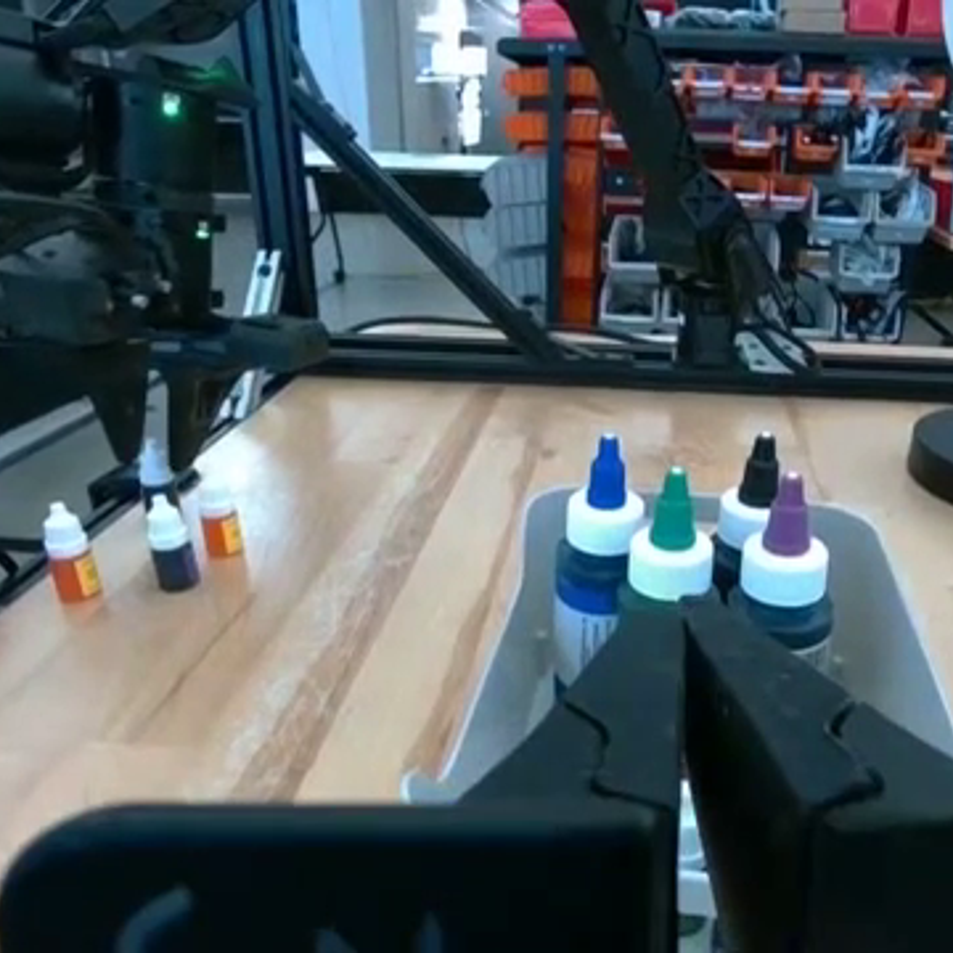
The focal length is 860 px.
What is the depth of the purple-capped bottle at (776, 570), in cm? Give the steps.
Physical span ≈ 2.7 cm
Edges: (742, 570), (827, 570)
Span in pixels = 827 - 742 = 85 px
Depth = focal length · physical span / span in pixels = 860 · 2.7 / 85 = 27.3 cm
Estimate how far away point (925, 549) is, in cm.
48.5
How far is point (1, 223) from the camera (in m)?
0.388
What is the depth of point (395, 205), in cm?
68.3
